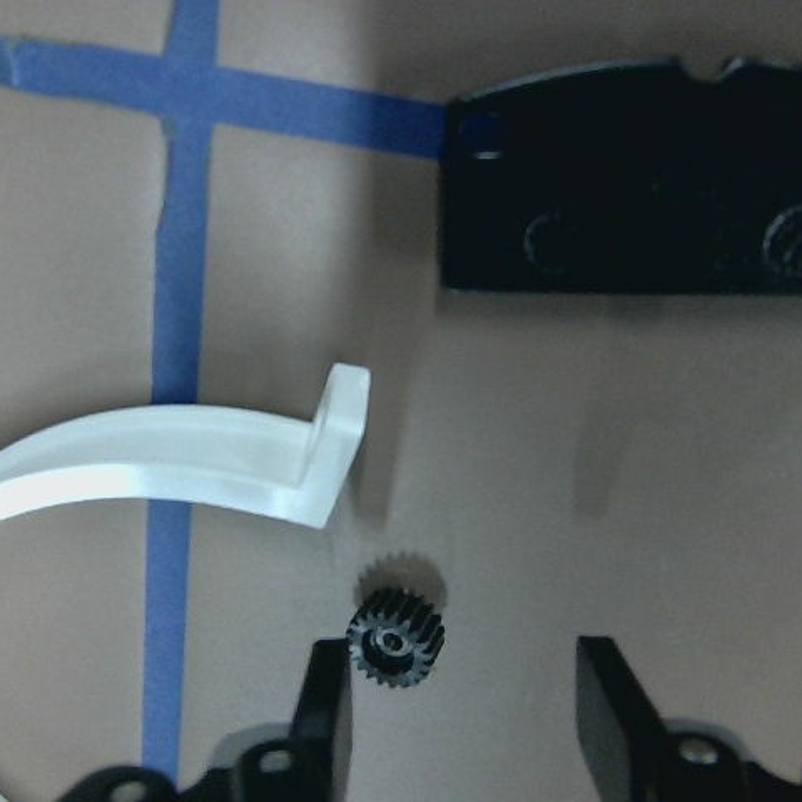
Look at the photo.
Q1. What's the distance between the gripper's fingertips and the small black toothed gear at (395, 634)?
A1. Roughly 1.2 inches.

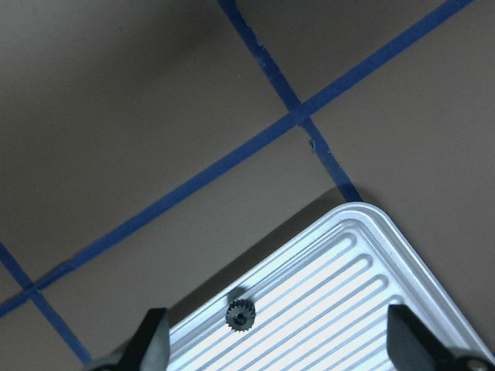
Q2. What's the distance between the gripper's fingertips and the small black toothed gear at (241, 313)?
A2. Roughly 4.3 inches.

